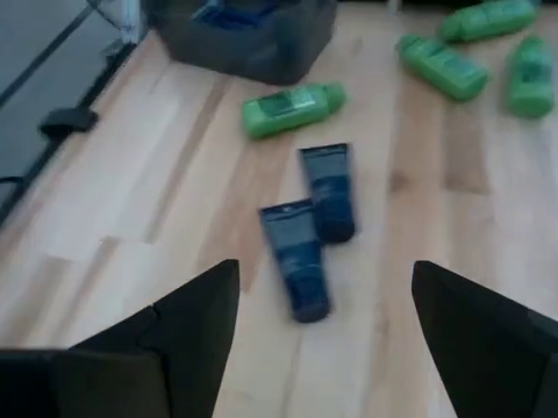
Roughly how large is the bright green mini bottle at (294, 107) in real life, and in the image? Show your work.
Physical size ≈ 10.1 cm
Edges: (243, 122), (345, 94)
Size in the image = √((345 − 243)² + (122 − 94)²) = 106 px
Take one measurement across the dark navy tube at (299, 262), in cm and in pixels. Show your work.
Physical size ≈ 3.0 cm
Edges: (279, 267), (321, 257)
Size in the image = √((321 − 279)² + (267 − 257)²) = 43 px
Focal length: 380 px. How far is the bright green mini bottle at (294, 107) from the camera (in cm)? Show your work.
Depth = focal length × physical size / size in the image = 380 × 10.1 / 106 = 36.2 cm
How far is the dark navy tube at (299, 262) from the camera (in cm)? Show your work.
Depth = focal length × physical size / size in the image = 380 × 3.0 / 43 = 26.5 cm
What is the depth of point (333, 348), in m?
0.246
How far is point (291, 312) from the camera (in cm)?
26.2
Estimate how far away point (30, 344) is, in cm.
26.4
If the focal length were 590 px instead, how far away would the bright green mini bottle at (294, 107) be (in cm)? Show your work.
Depth = focal length × physical size / size in the image = 590 × 10.1 / 106 = 56.2 cm
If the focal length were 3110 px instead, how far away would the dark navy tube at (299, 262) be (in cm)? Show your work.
Depth = focal length × physical size / size in the image = 3110 × 3.0 / 43 = 217.0 cm
